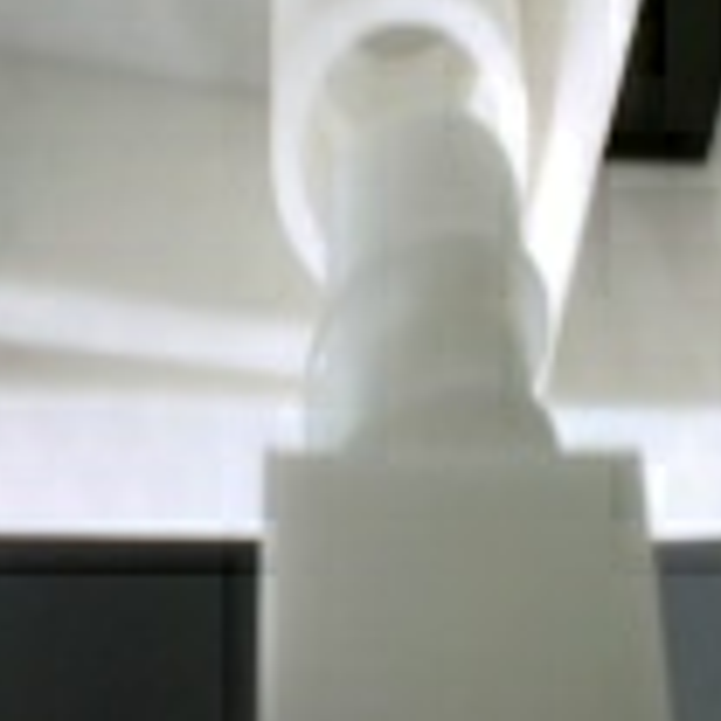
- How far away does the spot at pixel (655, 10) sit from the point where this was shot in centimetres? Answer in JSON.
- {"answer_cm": 16.6}
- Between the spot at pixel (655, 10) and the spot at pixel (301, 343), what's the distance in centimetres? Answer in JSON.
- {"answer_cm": 6.1}
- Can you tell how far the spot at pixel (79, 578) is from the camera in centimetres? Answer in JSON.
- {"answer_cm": 22.6}
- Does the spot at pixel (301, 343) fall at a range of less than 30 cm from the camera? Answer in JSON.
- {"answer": true}
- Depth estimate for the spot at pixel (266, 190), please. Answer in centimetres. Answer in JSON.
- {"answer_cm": 16.4}
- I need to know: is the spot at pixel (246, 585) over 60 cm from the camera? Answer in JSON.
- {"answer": false}
